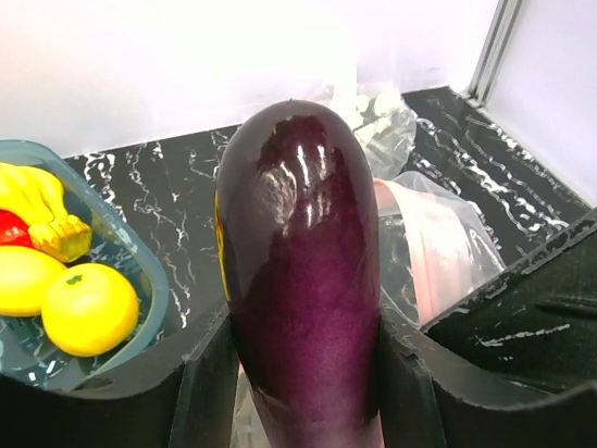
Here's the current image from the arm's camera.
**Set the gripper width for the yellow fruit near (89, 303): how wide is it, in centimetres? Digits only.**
7.7

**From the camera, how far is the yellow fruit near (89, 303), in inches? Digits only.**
13.8

